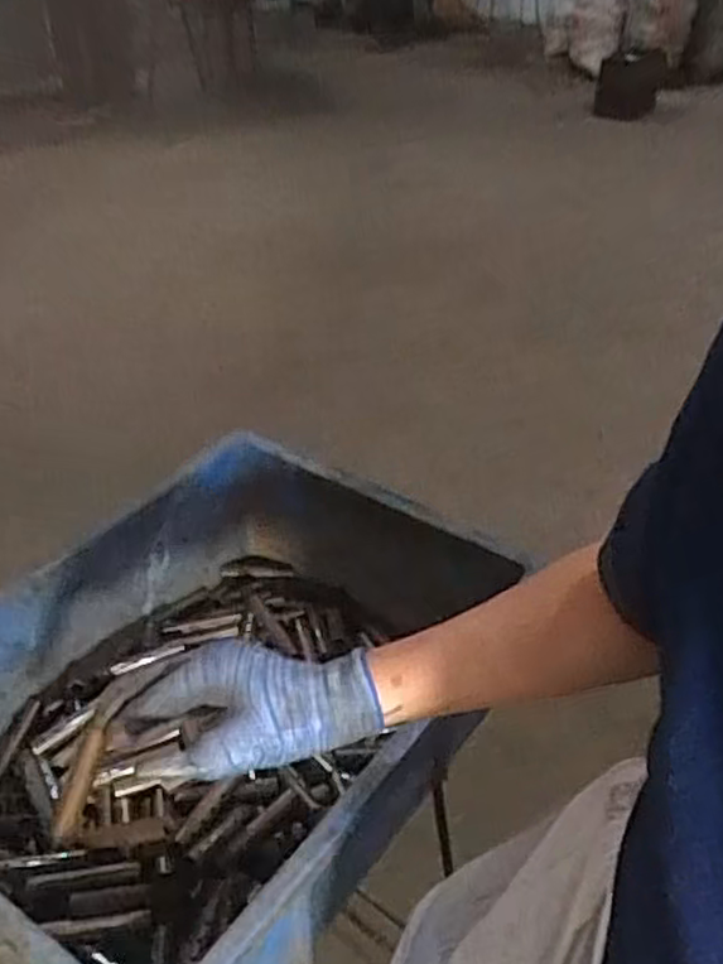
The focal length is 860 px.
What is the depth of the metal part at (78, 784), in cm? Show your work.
Edges: (97, 724), (60, 843)
Real size ≈ 7.4 cm
Apparent size = √((97 − 60)² + (843 − 724)²) = 125 px
Distance from the camera = focal length × real size ÷ apparent size = 860 × 7.4 ÷ 125 = 50.9 cm
